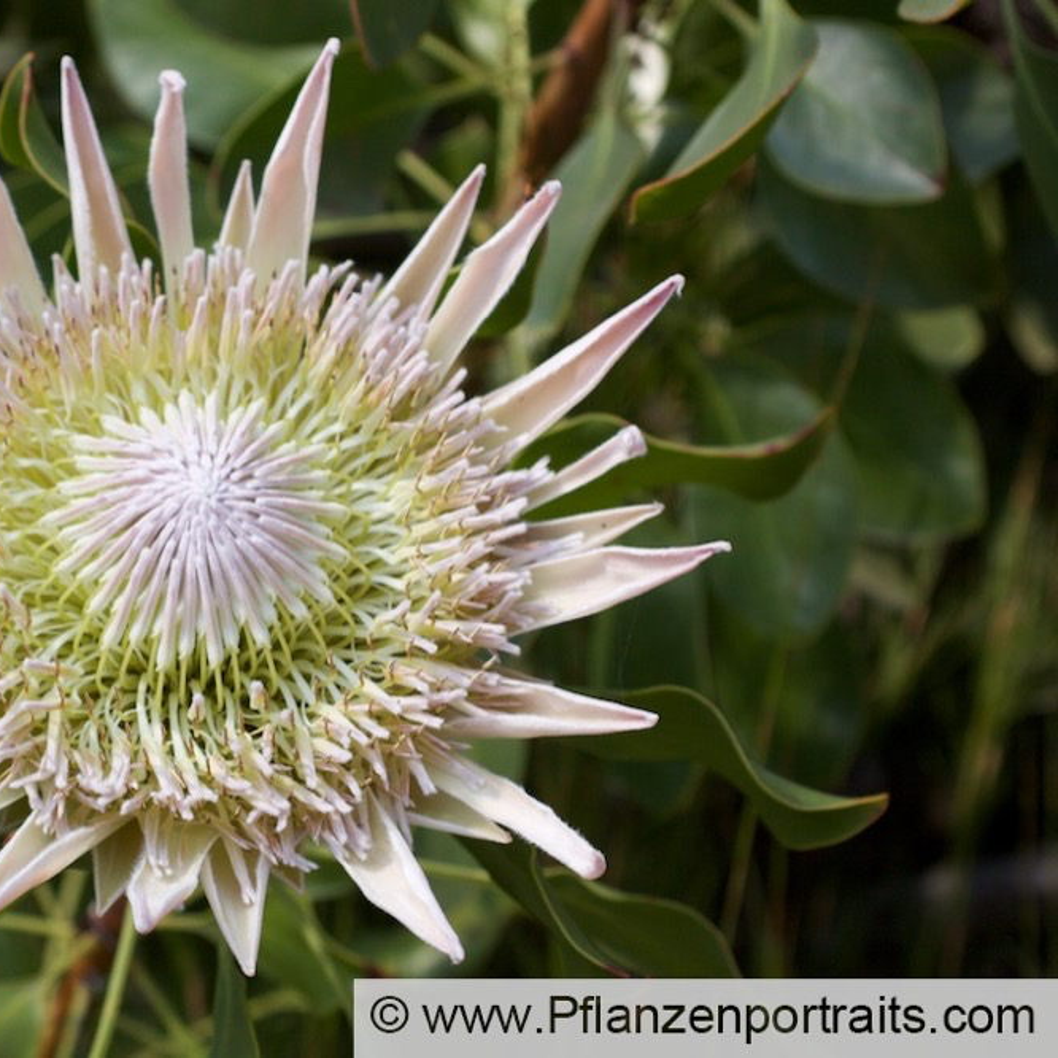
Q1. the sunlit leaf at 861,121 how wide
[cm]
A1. roughly 4 centimeters

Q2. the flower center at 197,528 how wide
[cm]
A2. roughly 5 centimeters

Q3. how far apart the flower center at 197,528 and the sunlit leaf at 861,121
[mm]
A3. roughly 184 millimeters

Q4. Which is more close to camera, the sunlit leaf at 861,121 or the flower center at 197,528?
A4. the flower center

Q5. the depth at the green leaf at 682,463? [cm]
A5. roughly 48 centimeters

